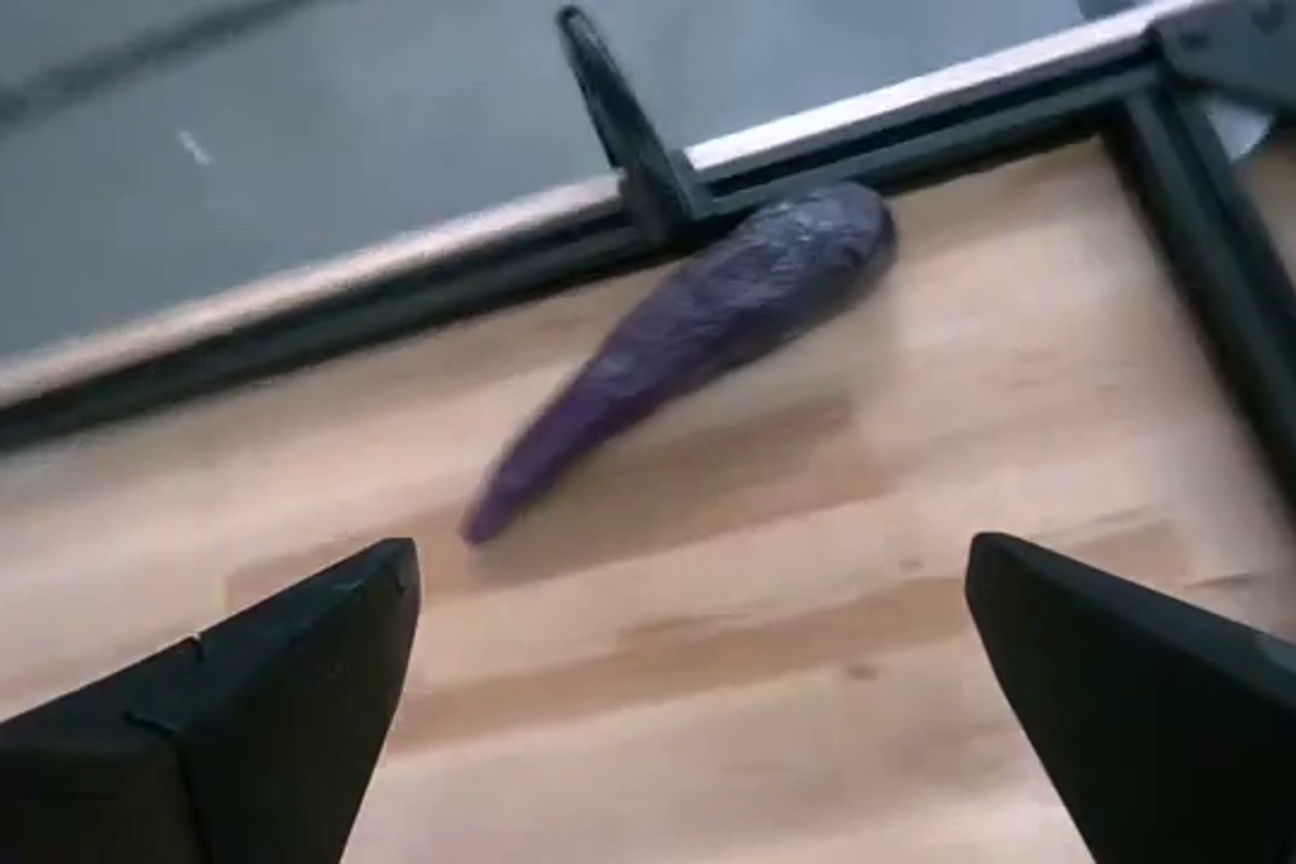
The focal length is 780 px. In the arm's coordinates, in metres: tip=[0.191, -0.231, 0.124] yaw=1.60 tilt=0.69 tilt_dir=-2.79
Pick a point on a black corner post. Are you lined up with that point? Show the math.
Black corner post: pixel (615, 121)
Where the gripper would land, going straight down: (782, 617)
Gap right in the picture ~ -0.043 m
Gap up in the picture ~ 0.157 m
Picture right, in the arm's axes = (cos(yaw), sin(yaw)) = (cos(1.60), sin(1.60)) = (-0.029, 1.000)
Picture up, in the arm's axes = (-sin(yaw), cos(yaw)) = (-1.000, -0.029)
Move = gap right * picture right + gap up * picture up = -0.043 * (-0.029, 1.000) + 0.157 * (-1.000, -0.029) = (-0.156, -0.048) m
Target = tip + move = (0.191, -0.231) + (-0.156, -0.048) = (0.035, -0.279) m
Length of the move = sqrt((-0.156)**2 + (-0.048)**2) = 0.163 m
Lined up (within 0.02 m)? 0.163 >= 0.02, so no
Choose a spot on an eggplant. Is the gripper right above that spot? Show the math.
Eggplant: pixel (675, 356)
Where the gripper would land, going straight down: (782, 617)
Gap right in the picture ~ -0.027 m
Gap up in the picture ~ 0.077 m
Picture right, in the arm's axes = (cos(yaw), sin(yaw)) = (cos(1.60), sin(1.60)) = (-0.029, 1.000)
Picture up, in the arm's axes = (-sin(yaw), cos(yaw)) = (-1.000, -0.029)
Move = gap right * picture right + gap up * picture up = -0.027 * (-0.029, 1.000) + 0.077 * (-1.000, -0.029) = (-0.076, -0.029) m
Target = tip + move = (0.191, -0.231) + (-0.076, -0.029) = (0.115, -0.260) m
Length of the move = sqrt((-0.076)**2 + (-0.029)**2) = 0.081 m
Lined up (within 0.02 m)? 0.081 >= 0.02, so no
